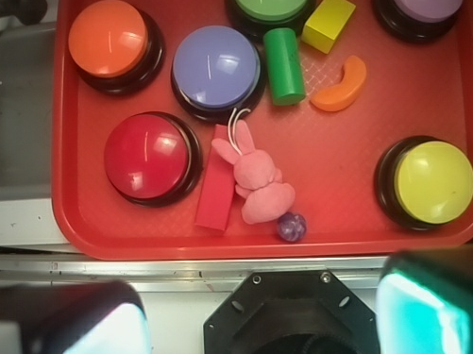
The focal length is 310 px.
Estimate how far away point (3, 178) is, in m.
0.294
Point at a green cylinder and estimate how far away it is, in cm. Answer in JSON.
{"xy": [283, 65], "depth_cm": 26.7}
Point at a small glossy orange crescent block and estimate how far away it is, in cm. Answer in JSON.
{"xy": [341, 86], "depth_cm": 28.2}
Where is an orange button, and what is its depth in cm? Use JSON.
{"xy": [109, 38], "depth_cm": 26.7}
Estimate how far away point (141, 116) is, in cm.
26.7
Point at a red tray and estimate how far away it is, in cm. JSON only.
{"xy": [356, 194], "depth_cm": 29.0}
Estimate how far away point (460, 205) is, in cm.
25.7
